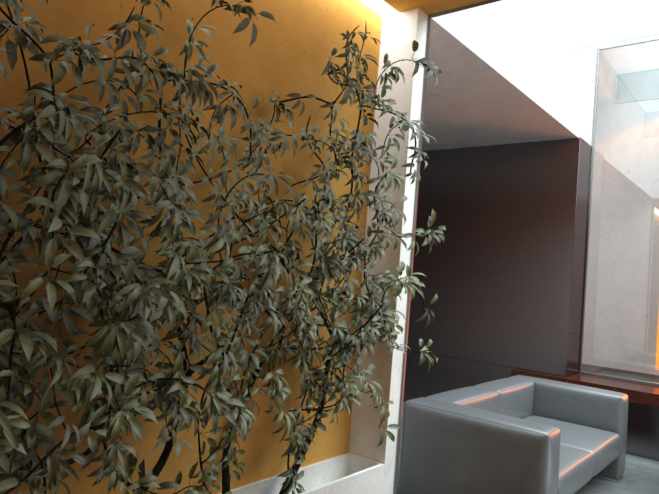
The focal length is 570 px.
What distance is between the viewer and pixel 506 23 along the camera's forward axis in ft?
14.1

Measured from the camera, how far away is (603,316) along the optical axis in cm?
591

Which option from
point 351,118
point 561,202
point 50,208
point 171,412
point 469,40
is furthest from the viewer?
point 561,202

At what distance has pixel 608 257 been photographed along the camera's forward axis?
19.5 feet

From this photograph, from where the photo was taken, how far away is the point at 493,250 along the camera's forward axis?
6216mm

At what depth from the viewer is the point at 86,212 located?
172 centimetres

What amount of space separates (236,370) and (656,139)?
5293 millimetres

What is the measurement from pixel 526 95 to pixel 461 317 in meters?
2.67

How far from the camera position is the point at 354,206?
3298mm

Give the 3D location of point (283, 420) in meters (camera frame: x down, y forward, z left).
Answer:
(0.88, 2.89, 0.23)

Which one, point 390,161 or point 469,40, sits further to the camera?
point 469,40

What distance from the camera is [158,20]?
88.8 inches

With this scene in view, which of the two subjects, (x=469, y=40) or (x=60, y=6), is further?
(x=469, y=40)

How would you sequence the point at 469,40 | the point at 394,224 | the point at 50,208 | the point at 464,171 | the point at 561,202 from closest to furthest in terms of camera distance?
the point at 50,208 → the point at 394,224 → the point at 469,40 → the point at 561,202 → the point at 464,171

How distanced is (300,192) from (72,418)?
4.87ft

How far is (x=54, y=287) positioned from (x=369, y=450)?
2259 mm

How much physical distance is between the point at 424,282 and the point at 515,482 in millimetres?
3683

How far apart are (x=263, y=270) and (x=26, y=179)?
0.80 meters

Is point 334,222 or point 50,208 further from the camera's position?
point 334,222

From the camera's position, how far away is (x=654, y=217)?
18.7 ft

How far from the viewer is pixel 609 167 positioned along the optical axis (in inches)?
236

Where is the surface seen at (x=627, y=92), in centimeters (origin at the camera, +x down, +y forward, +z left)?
(-161, 595, -311)

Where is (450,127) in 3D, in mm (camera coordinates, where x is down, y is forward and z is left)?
(-1206, 5766, -1219)
